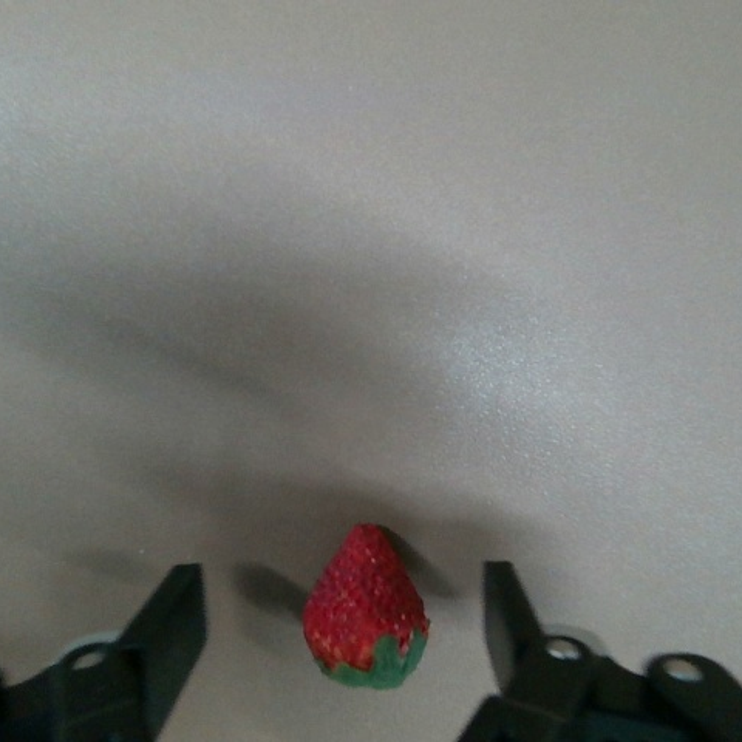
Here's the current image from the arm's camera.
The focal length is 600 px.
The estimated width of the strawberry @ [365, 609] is 3.0cm.
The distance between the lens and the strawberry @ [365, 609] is 14.3cm.
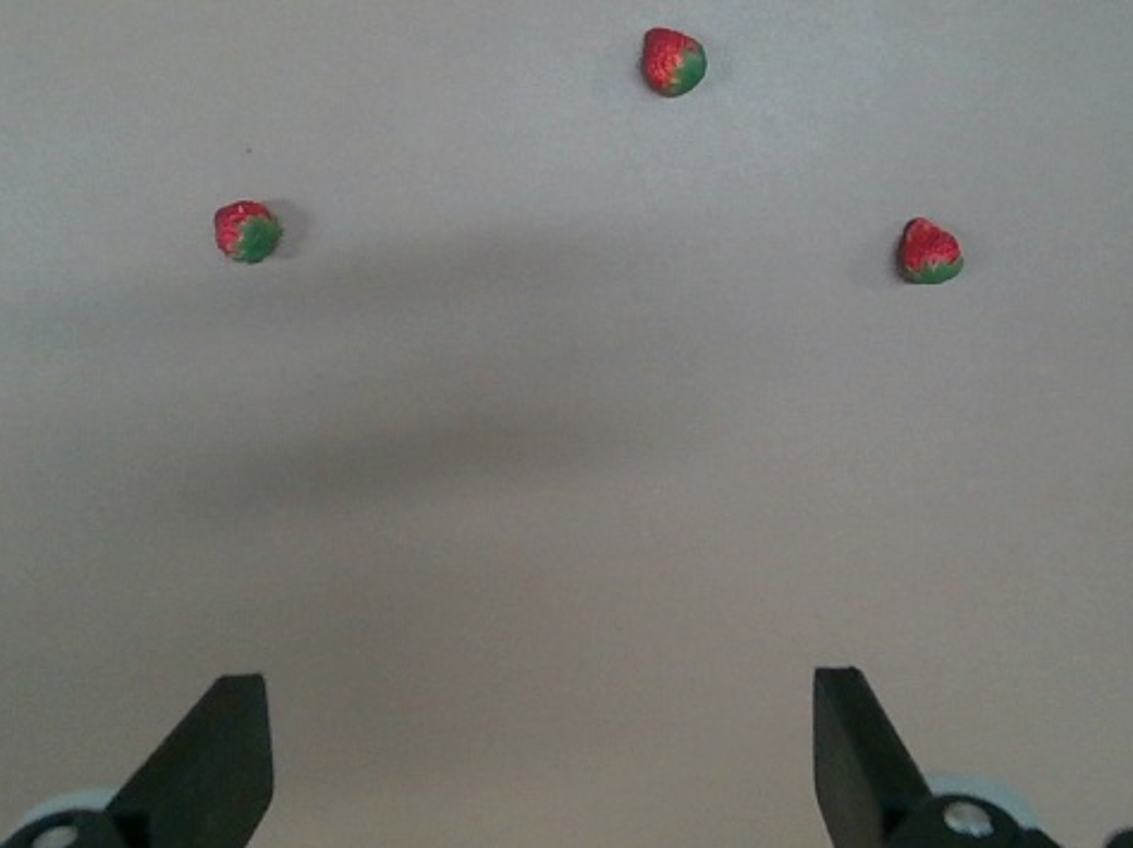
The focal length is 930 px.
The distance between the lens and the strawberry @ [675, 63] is 47.5cm.
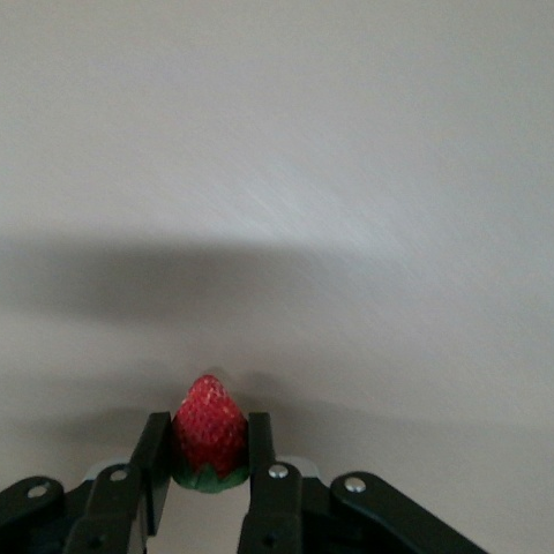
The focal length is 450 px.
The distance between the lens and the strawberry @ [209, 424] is 14.9cm.
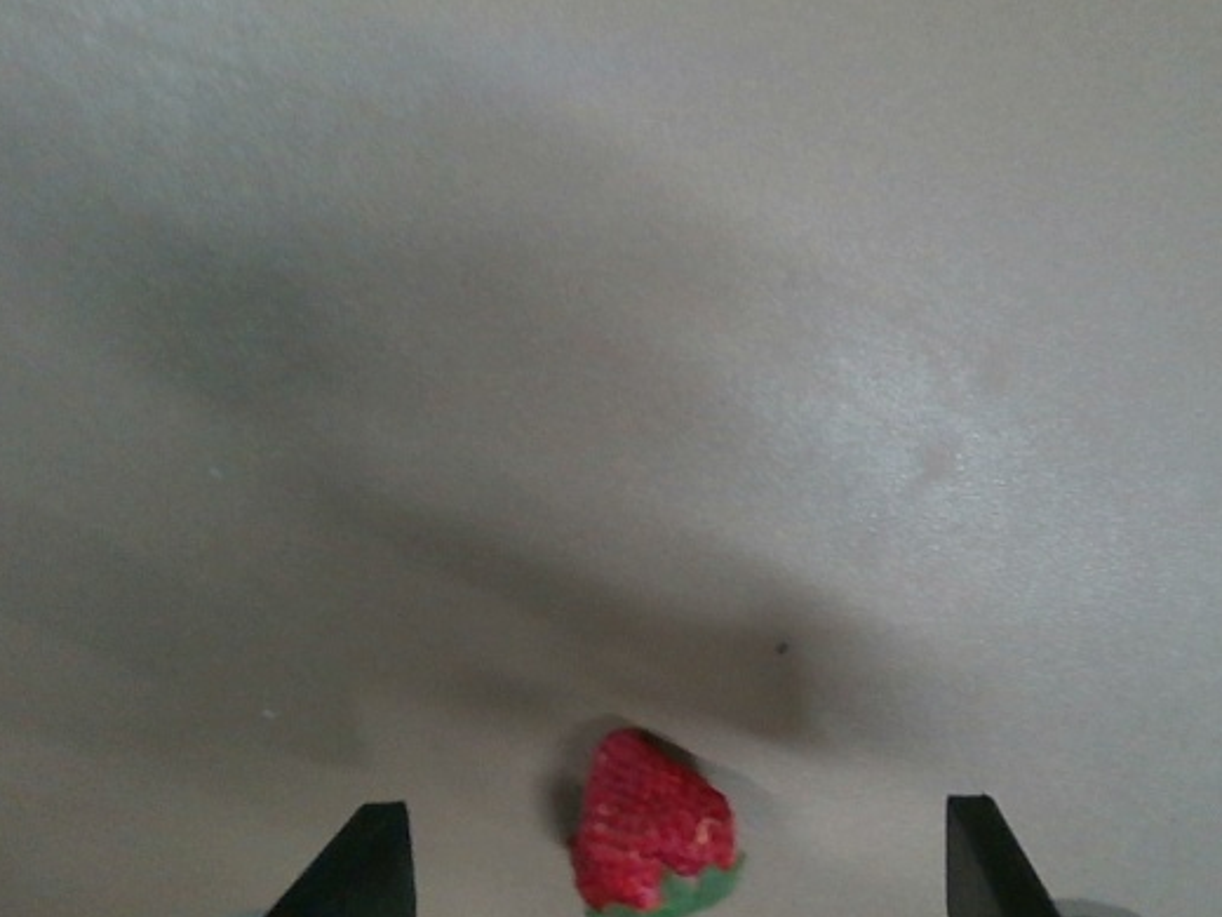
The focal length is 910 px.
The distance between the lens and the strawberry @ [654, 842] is 16.1cm.
